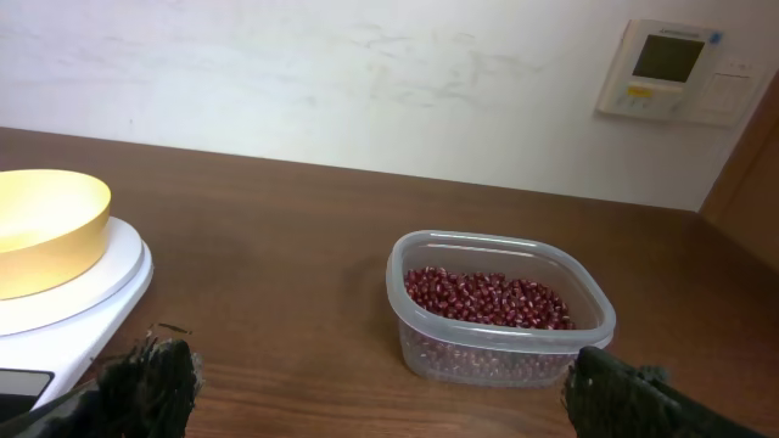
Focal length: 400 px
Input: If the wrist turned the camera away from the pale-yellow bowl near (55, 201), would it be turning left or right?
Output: right
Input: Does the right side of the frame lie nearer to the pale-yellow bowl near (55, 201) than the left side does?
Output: no
